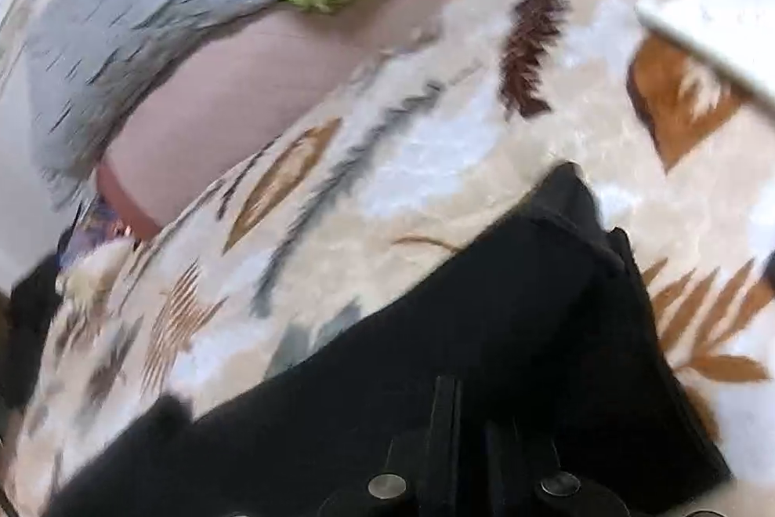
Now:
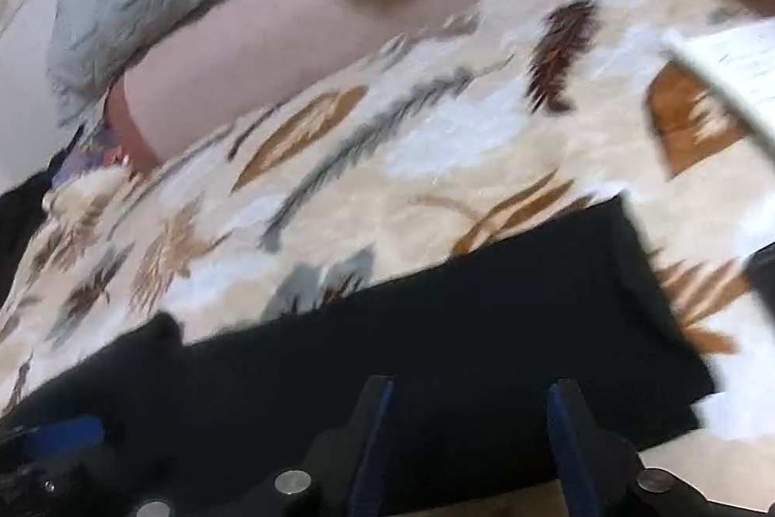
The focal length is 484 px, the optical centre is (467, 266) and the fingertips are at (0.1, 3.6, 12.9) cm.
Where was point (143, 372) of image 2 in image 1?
[157, 459]
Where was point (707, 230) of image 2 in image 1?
[716, 228]
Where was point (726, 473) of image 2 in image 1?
out of view
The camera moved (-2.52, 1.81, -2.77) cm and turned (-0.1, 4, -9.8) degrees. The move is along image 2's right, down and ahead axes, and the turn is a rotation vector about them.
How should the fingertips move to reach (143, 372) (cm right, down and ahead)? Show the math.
Same point in image 1: (157, 459)
Lens distortion: too large to triangulate
Depth ≈ 26.8 cm
Right of the camera ≈ -21.9 cm
Down from the camera ≈ 7.1 cm
Offset = (right, down, depth) − fingertips = (-21.9, 7.1, 26.8) − (0.1, 3.6, 12.9) = (-22.0, 3.5, 13.9) cm
Between the fingers? no
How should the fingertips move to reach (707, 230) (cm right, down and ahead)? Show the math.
Same point in image 1: (716, 228)
Lens distortion: too large to triangulate
Depth ≈ 20.9 cm
Right of the camera ≈ 11.4 cm
Down from the camera ≈ -1.7 cm
Offset = (right, down, depth) − fingertips = (11.4, -1.7, 20.9) − (0.1, 3.6, 12.9) = (11.3, -5.3, 8.0) cm
Between the fingers? no
